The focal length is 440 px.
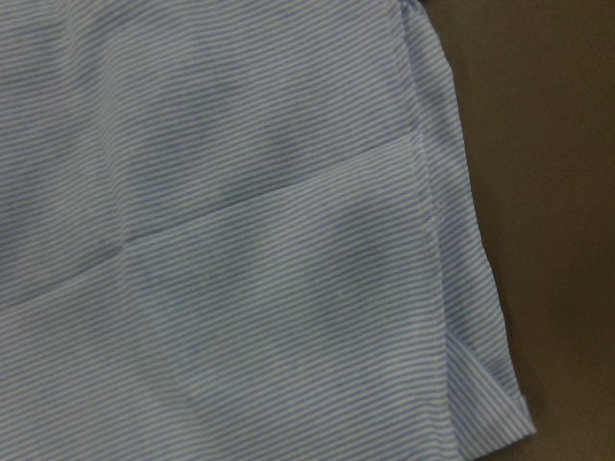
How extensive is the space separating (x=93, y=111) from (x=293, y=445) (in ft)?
0.528

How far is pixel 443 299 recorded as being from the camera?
0.177 meters

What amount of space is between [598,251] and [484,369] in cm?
6.8

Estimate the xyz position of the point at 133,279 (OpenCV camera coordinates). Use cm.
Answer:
(-7.3, 2.1, 18.5)

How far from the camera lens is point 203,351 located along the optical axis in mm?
182

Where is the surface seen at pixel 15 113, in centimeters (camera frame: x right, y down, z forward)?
(-12.6, -5.0, 19.1)

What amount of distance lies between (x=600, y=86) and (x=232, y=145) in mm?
155

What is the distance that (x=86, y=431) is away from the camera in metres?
0.182

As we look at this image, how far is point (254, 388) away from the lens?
17.9 centimetres

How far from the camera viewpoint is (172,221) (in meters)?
0.186

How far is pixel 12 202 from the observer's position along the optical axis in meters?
0.190

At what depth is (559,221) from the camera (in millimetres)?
184

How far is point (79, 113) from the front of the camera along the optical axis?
7.49 inches

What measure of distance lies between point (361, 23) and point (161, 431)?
0.613 ft

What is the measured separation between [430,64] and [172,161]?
11.6 cm

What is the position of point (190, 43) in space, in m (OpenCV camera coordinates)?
(-0.050, -0.078, 0.187)

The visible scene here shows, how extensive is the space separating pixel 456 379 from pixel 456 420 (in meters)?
0.016

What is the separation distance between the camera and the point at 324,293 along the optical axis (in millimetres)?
181
